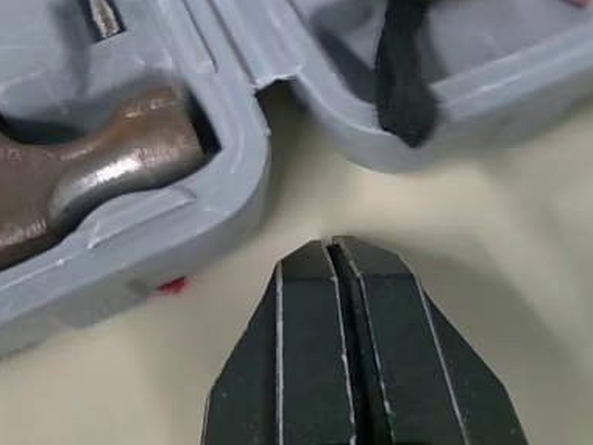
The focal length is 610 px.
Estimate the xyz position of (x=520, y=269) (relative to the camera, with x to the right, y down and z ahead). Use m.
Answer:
(0.036, 0.007, 0.100)

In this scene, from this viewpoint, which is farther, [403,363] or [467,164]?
[467,164]

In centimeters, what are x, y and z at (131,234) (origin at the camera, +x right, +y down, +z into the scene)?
(-2.4, 0.2, 8.6)

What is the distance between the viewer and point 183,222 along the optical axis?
8.7 centimetres

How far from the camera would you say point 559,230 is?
0.10 metres

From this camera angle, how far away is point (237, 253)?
4.06 inches

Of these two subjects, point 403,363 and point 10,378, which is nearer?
point 403,363

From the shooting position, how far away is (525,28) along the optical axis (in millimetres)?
108

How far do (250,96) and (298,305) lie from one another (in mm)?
35

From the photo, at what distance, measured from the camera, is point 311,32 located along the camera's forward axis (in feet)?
0.33

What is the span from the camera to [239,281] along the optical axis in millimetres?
101

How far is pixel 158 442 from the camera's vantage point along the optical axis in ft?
0.30

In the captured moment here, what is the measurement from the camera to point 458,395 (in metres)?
0.06

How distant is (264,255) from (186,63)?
3.4cm

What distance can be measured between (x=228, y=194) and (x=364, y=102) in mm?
26

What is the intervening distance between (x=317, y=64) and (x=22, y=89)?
0.05m

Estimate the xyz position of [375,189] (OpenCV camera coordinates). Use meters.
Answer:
(0.013, -0.006, 0.105)

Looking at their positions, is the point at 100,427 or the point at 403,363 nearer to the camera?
the point at 403,363

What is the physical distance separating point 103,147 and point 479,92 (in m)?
0.06

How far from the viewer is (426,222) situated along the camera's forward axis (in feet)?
0.34

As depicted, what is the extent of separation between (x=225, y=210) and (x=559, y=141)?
0.06 metres
